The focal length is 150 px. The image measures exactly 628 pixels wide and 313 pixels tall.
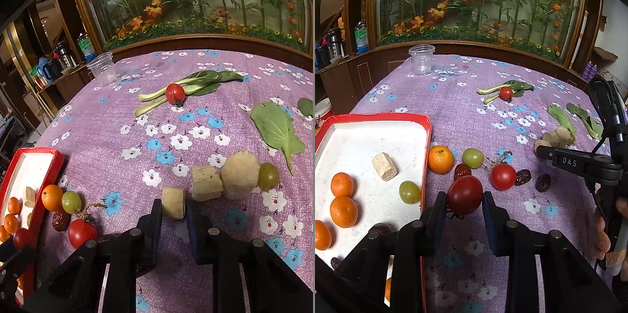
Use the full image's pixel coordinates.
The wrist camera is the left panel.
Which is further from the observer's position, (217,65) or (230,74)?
(217,65)

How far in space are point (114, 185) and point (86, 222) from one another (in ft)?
0.178

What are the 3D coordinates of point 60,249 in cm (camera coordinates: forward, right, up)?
(12.9, -12.5, -11.0)

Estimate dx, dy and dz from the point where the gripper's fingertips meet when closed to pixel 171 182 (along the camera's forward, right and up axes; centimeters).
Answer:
(2.0, -0.1, 1.9)

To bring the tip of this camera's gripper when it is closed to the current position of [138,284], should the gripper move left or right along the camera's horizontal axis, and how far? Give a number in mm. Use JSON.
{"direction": "left", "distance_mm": 35}

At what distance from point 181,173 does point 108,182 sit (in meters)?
0.087

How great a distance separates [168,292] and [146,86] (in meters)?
0.337

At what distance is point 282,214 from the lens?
92 mm

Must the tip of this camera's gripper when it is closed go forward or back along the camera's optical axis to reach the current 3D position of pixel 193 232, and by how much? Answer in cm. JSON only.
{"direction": "back", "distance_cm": 4.7}

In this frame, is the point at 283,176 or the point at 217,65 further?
the point at 217,65

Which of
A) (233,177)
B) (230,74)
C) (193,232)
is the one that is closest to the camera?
(193,232)

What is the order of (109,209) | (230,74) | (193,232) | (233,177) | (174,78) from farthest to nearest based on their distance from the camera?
(174,78) > (230,74) > (109,209) > (233,177) > (193,232)

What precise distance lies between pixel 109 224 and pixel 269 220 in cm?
15.6

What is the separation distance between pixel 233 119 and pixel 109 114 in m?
0.208

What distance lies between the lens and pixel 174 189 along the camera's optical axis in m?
0.118

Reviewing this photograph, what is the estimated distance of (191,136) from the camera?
174mm

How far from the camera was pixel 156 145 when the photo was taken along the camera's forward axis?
0.181 metres

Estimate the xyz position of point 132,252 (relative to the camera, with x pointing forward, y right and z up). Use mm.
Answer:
(62, -13, -47)

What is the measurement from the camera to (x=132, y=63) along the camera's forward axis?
437 mm

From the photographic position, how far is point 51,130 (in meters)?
0.304

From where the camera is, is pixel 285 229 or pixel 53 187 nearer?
pixel 285 229

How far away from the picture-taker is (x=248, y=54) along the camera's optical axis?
31.3cm

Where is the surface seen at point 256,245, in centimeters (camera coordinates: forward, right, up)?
(5.5, 5.2, -4.7)

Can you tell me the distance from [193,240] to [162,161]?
10.1 cm

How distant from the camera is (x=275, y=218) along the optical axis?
0.094 meters

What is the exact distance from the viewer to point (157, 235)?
3.16 inches

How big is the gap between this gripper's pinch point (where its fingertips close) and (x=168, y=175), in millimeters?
35
